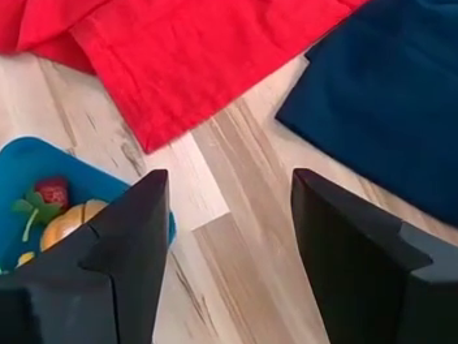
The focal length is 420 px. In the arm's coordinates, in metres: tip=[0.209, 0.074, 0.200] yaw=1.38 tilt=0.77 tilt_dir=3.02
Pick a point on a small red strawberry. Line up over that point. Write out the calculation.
Small red strawberry: pixel (52, 186)
Where the gripper would land: (231, 256)
Error right in the image ≈ -0.128 m
Error up in the image ≈ 0.046 m
Image right, in the arm's axes = (cos(yaw), sin(yaw)) = (cos(1.38), sin(1.38)) = (0.190, 0.982)
Image up, in the arm's axes = (-sin(yaw), cos(yaw)) = (-0.982, 0.190)
Move = error right × image right + error up × image up = -0.128 × (0.190, 0.982) + 0.046 × (-0.982, 0.190) = (-0.069, -0.117) m
New position = tip + move = (0.209, 0.074) + (-0.069, -0.117) = (0.140, -0.043) m
Distance to move = √((-0.069)² + (-0.117)²) = 0.136 m
Lined up before the move (within 0.02 m)? 0.136 ≥ 0.02, so no
